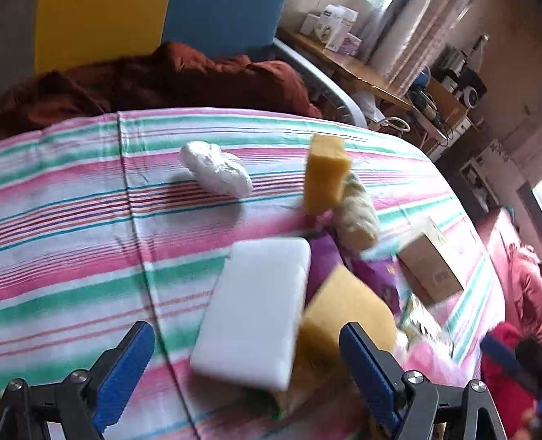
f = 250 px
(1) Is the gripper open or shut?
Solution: open
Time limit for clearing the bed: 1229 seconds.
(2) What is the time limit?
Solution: 1229 seconds
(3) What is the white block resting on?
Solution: the striped bed cover
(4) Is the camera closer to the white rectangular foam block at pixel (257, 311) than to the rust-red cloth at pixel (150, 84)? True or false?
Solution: true
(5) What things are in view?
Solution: A striped bed cover, a white block, yellowish blocks, purple items, a brown box, a crumpled white item, a dark red cloth and a desk.
